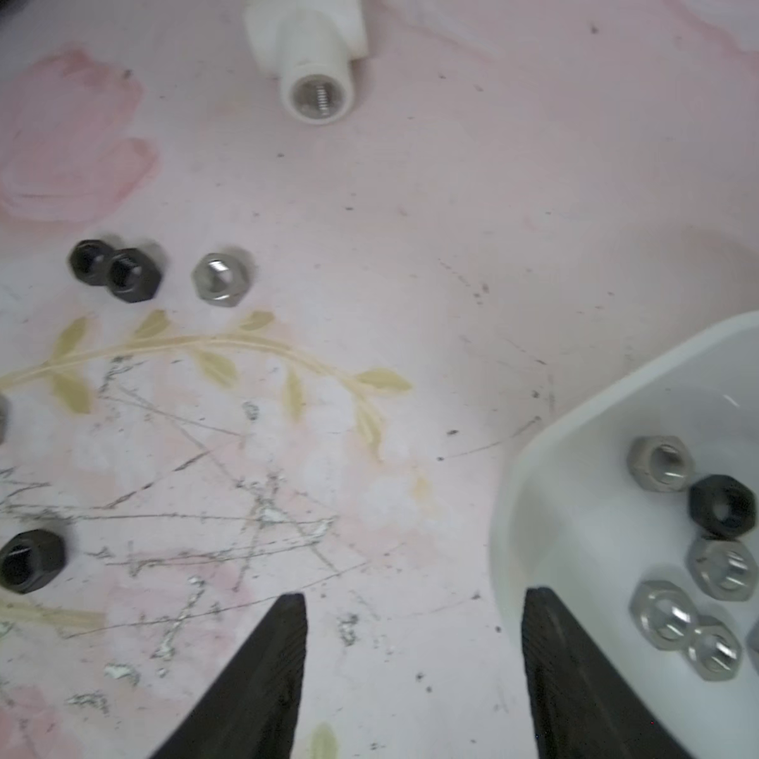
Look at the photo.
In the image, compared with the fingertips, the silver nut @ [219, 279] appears higher.
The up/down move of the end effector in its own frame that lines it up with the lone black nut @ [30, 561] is 8.1cm down.
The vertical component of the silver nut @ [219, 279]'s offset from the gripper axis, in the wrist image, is 2.7cm up.
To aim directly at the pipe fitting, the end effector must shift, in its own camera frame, up.
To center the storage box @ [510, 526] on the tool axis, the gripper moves 4.8cm right and 6.8cm down.
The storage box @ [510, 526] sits 21.0cm from the camera.
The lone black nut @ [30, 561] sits 22.0cm from the gripper's fingertips.
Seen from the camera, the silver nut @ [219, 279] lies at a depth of 23.3cm.
